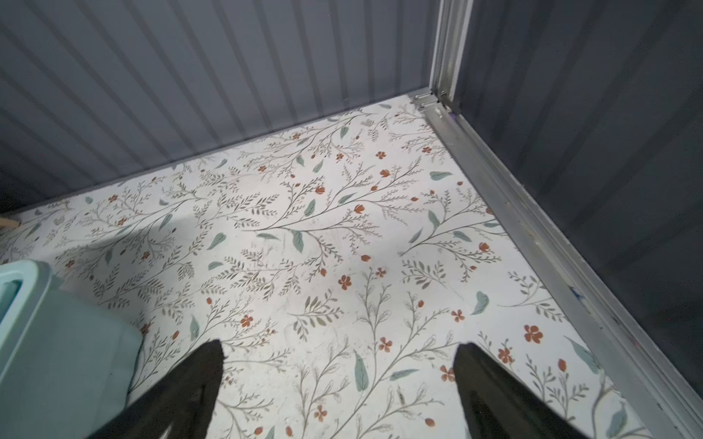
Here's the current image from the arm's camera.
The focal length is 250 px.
The estimated depth of pixel (532, 37) from the camera is 28.7 cm.
Pixel (278, 244) lies at roughly 36.1 cm from the camera.
The image puts pixel (137, 15) at a depth of 34.3 cm.
The distance between the lens and pixel (331, 255) is 33.7 cm.
The camera is separated from pixel (555, 353) by 24.3 cm.
Pixel (353, 125) lies at roughly 48.9 cm from the camera.
The depth of pixel (245, 250) is 36.5 cm.
